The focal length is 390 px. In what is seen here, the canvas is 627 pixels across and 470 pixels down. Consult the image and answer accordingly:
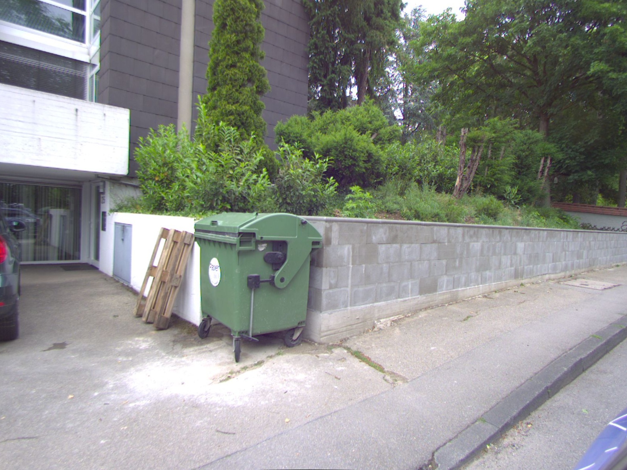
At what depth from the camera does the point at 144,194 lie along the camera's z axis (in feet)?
28.6

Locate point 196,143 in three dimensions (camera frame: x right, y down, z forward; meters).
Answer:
(-1.62, -1.22, 5.37)

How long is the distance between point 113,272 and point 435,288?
6329mm

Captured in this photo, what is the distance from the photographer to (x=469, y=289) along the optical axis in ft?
22.2

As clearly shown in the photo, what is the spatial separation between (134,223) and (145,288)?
2.13 m

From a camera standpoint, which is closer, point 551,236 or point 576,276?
point 551,236

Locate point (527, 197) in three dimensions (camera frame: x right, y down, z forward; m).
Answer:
(7.99, -1.35, 14.62)

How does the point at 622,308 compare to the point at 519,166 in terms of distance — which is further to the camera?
the point at 519,166

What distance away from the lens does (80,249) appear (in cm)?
1018

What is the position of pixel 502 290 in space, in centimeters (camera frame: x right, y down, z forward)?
(355, 102, 738)

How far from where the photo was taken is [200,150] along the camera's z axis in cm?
530

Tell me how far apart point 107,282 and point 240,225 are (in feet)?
16.6

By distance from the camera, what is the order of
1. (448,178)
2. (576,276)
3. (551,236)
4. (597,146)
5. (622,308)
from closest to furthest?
(622,308)
(551,236)
(576,276)
(448,178)
(597,146)

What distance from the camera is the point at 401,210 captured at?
837cm

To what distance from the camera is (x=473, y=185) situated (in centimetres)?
1345

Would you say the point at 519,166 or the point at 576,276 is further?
the point at 519,166

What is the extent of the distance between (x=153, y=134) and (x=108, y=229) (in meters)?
2.23

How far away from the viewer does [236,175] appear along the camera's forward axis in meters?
5.45

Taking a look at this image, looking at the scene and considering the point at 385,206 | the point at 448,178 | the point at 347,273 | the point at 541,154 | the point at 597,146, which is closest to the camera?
the point at 347,273

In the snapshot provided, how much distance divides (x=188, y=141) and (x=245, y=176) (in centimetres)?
98

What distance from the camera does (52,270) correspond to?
8.47 metres

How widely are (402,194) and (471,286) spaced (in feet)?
10.5

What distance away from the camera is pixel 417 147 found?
40.0 ft
